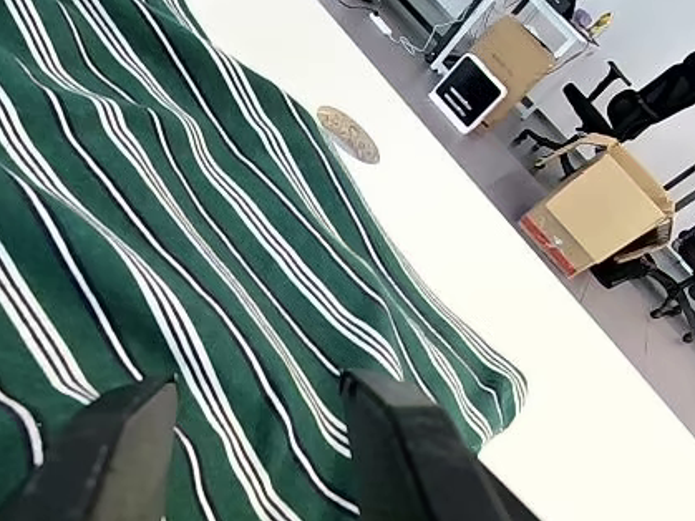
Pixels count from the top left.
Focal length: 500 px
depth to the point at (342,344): 18.8 cm
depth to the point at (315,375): 16.5 cm
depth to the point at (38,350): 10.9 cm
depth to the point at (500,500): 6.2 cm
